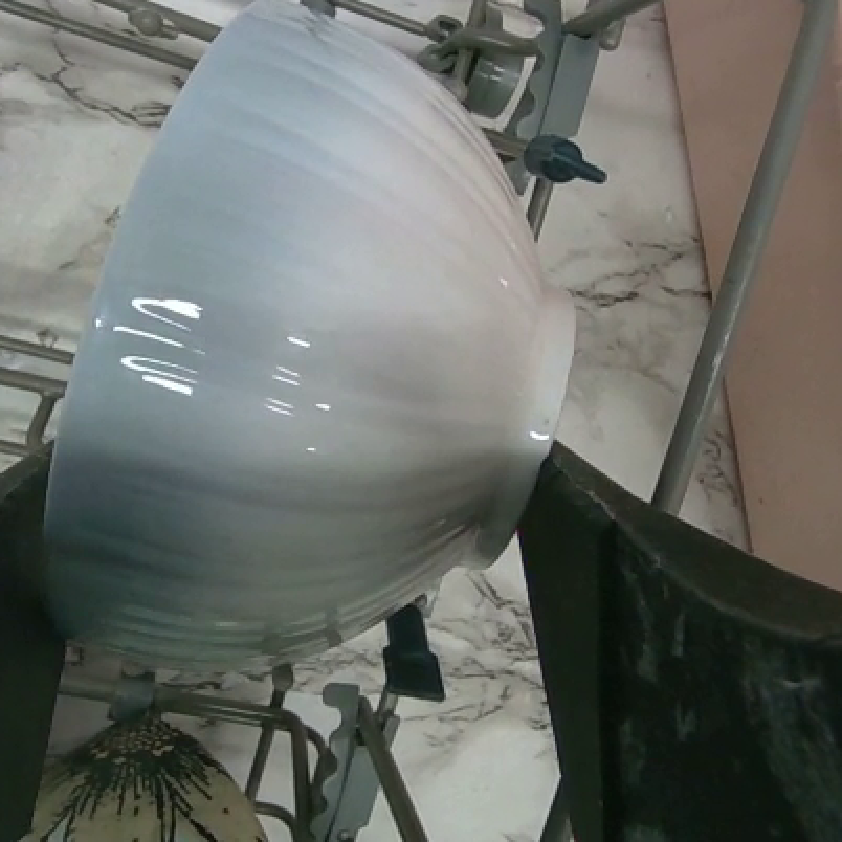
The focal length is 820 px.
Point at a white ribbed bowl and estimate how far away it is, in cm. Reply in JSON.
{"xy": [313, 403], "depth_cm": 10.8}
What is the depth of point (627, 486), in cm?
31.2
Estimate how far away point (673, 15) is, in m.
0.279
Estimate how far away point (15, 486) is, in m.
0.114
